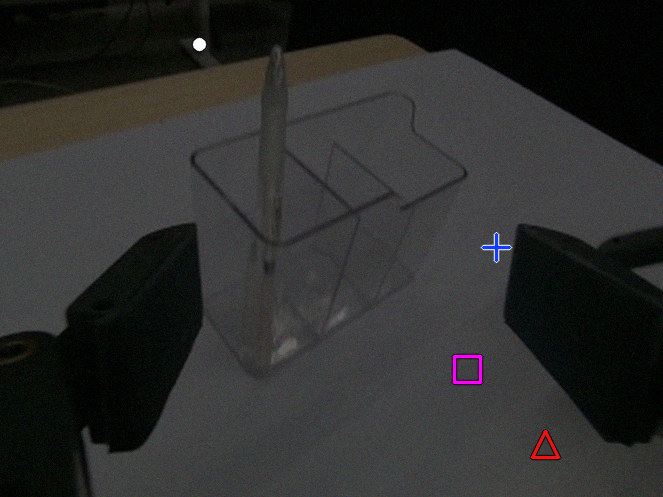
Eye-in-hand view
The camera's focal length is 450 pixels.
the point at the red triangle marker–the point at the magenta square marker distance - 53 mm
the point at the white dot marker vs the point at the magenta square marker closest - the point at the magenta square marker
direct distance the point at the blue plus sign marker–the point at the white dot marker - 1683 mm
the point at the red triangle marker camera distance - 233 mm
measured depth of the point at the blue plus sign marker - 330 mm
